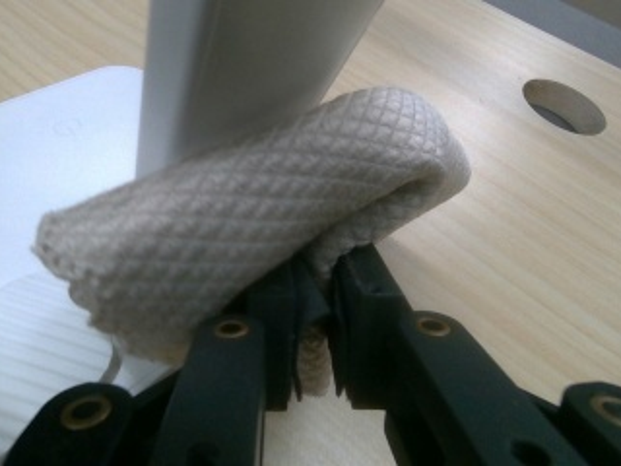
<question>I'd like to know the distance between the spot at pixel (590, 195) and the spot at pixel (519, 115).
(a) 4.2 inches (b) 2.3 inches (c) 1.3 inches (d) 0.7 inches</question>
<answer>b</answer>
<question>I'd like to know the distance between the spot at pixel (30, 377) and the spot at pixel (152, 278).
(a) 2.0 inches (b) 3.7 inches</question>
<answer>a</answer>
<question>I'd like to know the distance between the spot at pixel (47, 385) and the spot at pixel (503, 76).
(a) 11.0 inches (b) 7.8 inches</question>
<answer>a</answer>
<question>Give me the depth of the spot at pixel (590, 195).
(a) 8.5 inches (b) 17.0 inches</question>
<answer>a</answer>
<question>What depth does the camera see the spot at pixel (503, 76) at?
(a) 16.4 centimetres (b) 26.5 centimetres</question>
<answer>b</answer>
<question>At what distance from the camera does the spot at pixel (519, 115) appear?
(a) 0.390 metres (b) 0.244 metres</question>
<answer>b</answer>
